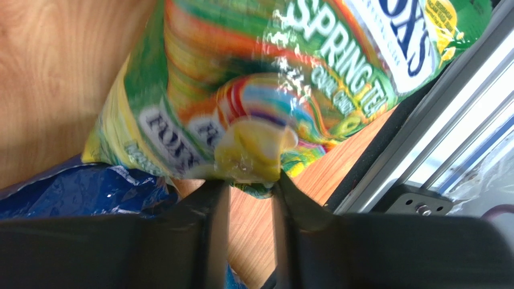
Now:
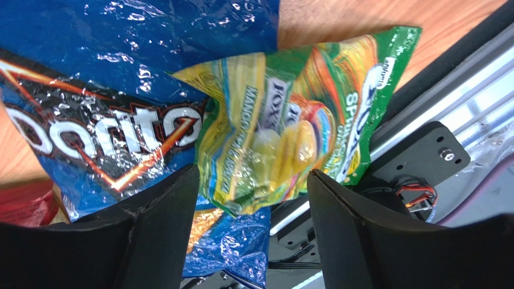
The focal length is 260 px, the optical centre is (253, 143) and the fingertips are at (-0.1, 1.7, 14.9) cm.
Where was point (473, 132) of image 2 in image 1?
[445, 177]
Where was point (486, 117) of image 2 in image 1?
[453, 162]
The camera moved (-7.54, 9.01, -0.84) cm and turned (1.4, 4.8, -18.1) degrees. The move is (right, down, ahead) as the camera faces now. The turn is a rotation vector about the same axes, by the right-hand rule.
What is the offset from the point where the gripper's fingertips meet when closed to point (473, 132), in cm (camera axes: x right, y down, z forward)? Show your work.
Match in image 1: (445, 177)
Lens distortion: small
Corrected for the turn = (445, 177) rotated by (-1.4, -4.8, 18.1) degrees = (395, 233)
Parallax in y = 233 - 132 = 101 px
Pixels from centre = 233 - 143 = 90 px
Depth = (focal length · move down - pixels from centre · move ahead) / parallax = (260 · 9.01 - 90 · (-0.84)) / 101 = (2342.6 - (-75.6)) / 101 = 2418.2 / 101 = 23.9 cm
Right of the camera ≈ 20.5 cm
Down from the camera ≈ -1.1 cm
Offset = (right, down, depth) - fingertips = (20.5, -1.1, 23.9) - (-0.1, 1.7, 14.9) = (20.6, -2.8, 9.0) cm
Between the fingers? no
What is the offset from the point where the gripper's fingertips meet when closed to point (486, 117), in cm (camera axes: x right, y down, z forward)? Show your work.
Match in image 1: (453, 162)
Lens distortion: small
Corrected for the turn = (453, 162) rotated by (-1.4, -4.8, 18.1) degrees = (406, 222)
Parallax in y = 222 - 117 = 105 px
Pixels from centre = 222 - 143 = 79 px
Depth = (focal length · move down - pixels from centre · move ahead) / parallax = (260 · 9.01 - 79 · (-0.84)) / 105 = (2342.6 - (-66.36)) / 105 = 2408.96 / 105 = 22.9 cm
Right of the camera ≈ 20.9 cm
Down from the camera ≈ -2.4 cm
Offset = (right, down, depth) - fingertips = (20.9, -2.4, 22.9) - (-0.1, 1.7, 14.9) = (21.0, -4.1, 8.0) cm
Between the fingers? no
